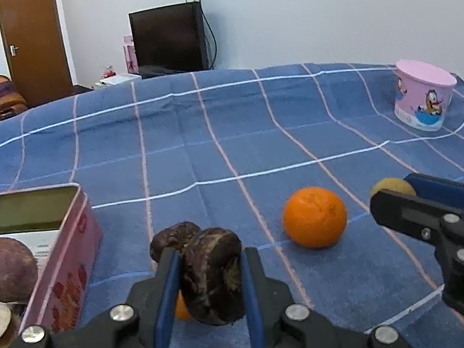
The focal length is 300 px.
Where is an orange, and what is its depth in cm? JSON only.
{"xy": [314, 212], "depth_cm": 19.0}
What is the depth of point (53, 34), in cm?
340.9
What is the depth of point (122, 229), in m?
0.241
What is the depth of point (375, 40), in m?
0.936
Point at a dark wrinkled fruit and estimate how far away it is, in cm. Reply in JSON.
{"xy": [211, 291], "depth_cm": 10.9}
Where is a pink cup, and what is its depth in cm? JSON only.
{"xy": [424, 85], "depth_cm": 31.5}
